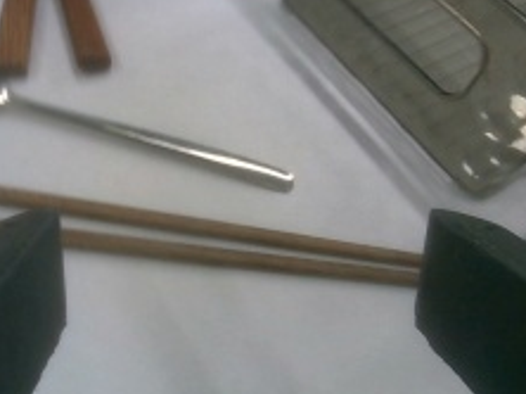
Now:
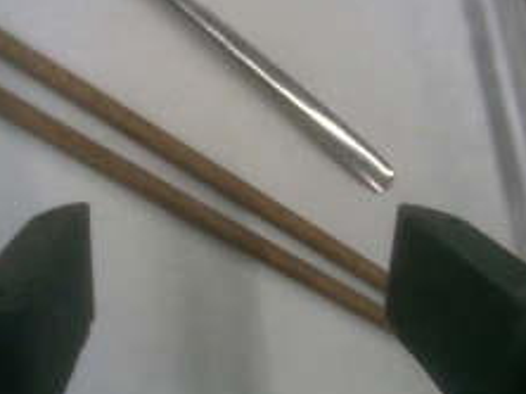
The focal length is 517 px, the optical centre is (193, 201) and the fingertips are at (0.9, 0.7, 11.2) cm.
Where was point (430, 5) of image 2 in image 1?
[265, 70]
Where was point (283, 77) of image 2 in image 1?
[187, 143]
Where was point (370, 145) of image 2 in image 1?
[267, 164]
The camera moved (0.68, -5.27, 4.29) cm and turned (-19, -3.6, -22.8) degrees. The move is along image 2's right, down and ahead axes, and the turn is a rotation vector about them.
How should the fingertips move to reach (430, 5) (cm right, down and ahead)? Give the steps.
Same point in image 1: (265, 70)
Lens distortion: small
Without the rotation = (265, 70) rotated by (19, 3.6, 22.8) degrees = (401, -81)
Disparity in y = -81 - 5 = -86 px
Pixels from centre = -81 - 201 = -282 px
Depth = (focal length * move down - pixels from centre * move ahead) / disparity = (517 * (-5.27) - (-282) * 4.29) / (-86) = (-2724.59 - (-1209.78)) / (-86) = -1514.81 / (-86) = 17.6 cm
Right of the camera = (x - centre x) * depth / focal length = (430 - 193) * 17.6 / 517 = 8.1 cm
Down from the camera = (y - centre y) * depth / focal length = (5 - 201) * 17.6 / 517 = -6.7 cm
From the fingertips = (right, down, depth) - fingertips = (8.1, -6.7, 17.6) - (0.9, 0.7, 11.2) = (7.2, -7.4, 6.4) cm
Between the fingers? no
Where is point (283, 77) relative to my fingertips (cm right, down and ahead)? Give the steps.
Same point in image 1: (187, 143)
Lens distortion: small
Without the rotation = (187, 143) rotated by (19, 3.6, 22.8) degrees = (282, -31)
Disparity in y = -31 - 77 = -108 px
Pixels from centre = -31 - 201 = -232 px
Depth = (focal length * move down - pixels from centre * move ahead) / disparity = (517 * (-5.27) - (-232) * 4.29) / (-108) = (-2724.59 - (-995.28)) / (-108) = -1729.31 / (-108) = 16.0 cm
Right of the camera = (x - centre x) * depth / focal length = (283 - 193) * 16.0 / 517 = 2.8 cm
Down from the camera = (y - centre y) * depth / focal length = (77 - 201) * 16.0 / 517 = -3.8 cm
From the fingertips = (right, down, depth) - fingertips = (2.8, -3.8, 16.0) - (0.9, 0.7, 11.2) = (1.9, -4.5, 4.8) cm
Between the fingers? no
